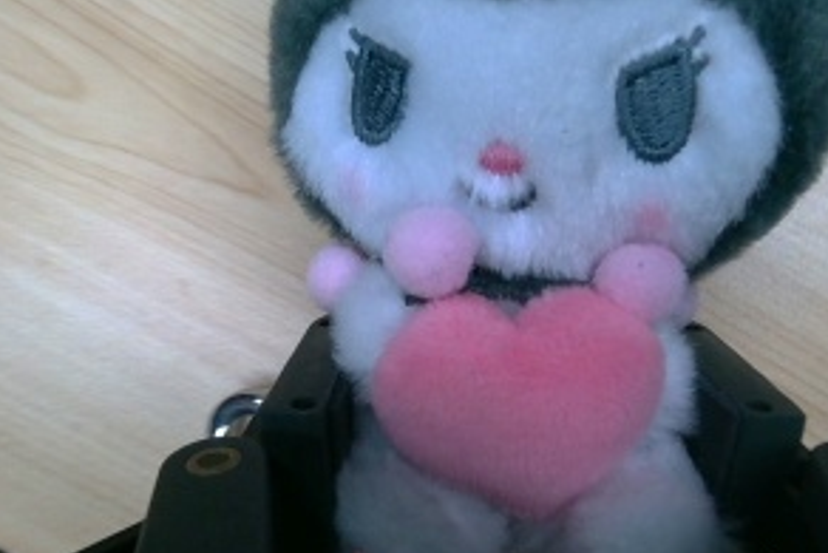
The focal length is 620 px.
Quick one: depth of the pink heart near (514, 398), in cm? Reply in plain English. 6.7 cm from the camera.
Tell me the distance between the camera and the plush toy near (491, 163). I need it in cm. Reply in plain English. Roughly 6.8 cm from the viewpoint.
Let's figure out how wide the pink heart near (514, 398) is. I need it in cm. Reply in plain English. 2.8 cm wide.
